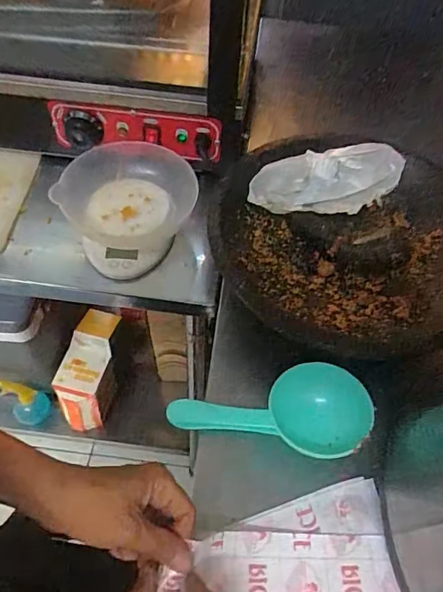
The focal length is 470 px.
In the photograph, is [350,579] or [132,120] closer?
[350,579]

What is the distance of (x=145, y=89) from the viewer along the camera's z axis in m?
0.581

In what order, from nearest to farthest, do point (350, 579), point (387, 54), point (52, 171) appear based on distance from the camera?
point (350, 579) → point (52, 171) → point (387, 54)

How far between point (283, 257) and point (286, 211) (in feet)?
0.197

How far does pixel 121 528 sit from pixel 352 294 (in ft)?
1.102

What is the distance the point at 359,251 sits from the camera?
0.563 meters

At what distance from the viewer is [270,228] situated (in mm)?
581

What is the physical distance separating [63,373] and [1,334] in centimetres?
20.3

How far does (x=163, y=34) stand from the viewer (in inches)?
23.27

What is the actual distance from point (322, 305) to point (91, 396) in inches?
30.16

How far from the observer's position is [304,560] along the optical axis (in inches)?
16.44

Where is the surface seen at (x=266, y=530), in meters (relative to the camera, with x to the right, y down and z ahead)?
(0.041, 0.213, 0.426)

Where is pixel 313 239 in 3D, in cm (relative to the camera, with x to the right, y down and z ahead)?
(11.1, -6.9, 56.8)

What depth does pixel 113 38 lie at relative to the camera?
23.48 inches

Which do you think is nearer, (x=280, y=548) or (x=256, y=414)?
(x=280, y=548)

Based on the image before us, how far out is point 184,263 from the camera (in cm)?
61.6

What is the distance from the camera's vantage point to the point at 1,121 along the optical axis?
65.4 cm

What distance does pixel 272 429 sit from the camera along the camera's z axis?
0.474 meters

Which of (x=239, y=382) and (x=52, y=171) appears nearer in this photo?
(x=239, y=382)

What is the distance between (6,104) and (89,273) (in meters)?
0.261

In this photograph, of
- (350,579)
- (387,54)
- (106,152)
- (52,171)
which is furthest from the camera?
(387,54)

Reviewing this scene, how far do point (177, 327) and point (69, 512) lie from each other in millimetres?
774

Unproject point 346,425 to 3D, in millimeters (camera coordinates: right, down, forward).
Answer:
(122, 126, 456)
